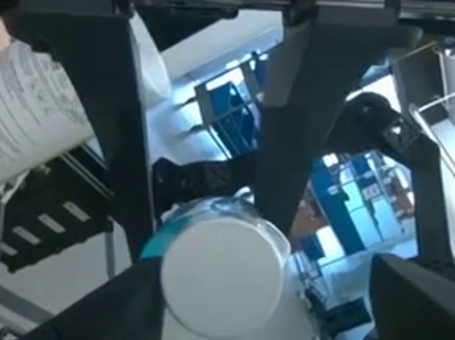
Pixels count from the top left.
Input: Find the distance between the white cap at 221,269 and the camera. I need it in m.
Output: 0.098 meters
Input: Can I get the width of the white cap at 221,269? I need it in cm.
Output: 2.3 centimeters
